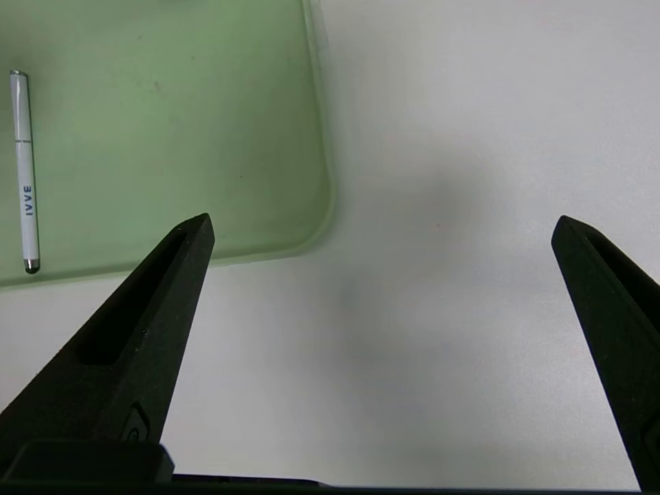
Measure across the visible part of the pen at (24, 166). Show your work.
True size ~ 14.1 cm
Edge pixels: (18, 71), (32, 273)
Apparent size = sqrt((32 - 18)**2 + (273 - 71)**2) = 202 px
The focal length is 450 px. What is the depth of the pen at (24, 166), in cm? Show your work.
Distance from the camera = focal length * true size / apparent size = 450 * 14.1 / 202 = 31.4 cm
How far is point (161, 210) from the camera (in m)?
0.290
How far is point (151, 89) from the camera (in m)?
0.286
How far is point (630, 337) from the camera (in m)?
0.088
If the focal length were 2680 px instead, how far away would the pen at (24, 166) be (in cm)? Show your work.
Distance from the camera = focal length * true size / apparent size = 2680 * 14.1 / 202 = 187.1 cm
